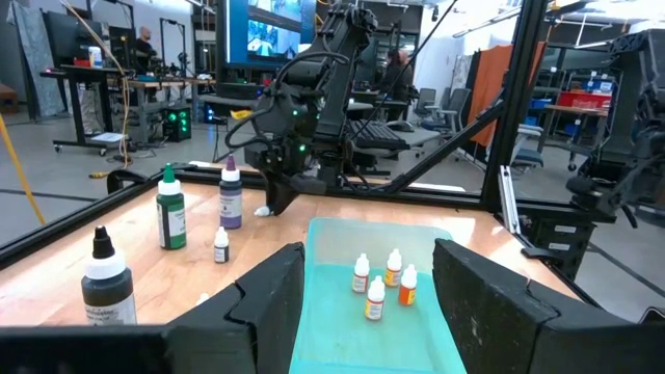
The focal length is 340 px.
The camera sees point 160,115 at a depth of 4.1 meters.
The camera's distance to point 168,113 comes out to 4.1 meters.
In camera coordinates, point 76,305 has a depth of 0.4 meters.
